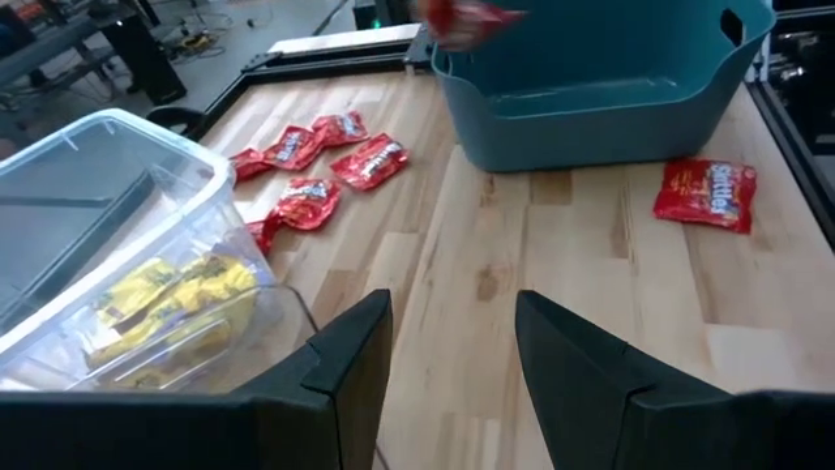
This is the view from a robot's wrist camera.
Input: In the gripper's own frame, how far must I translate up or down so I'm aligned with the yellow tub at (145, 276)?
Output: It's 58 mm down.
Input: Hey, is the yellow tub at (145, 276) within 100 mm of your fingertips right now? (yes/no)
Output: no
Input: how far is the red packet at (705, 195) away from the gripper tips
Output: That's about 353 mm.
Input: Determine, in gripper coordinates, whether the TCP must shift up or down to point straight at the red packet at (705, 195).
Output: Go down.
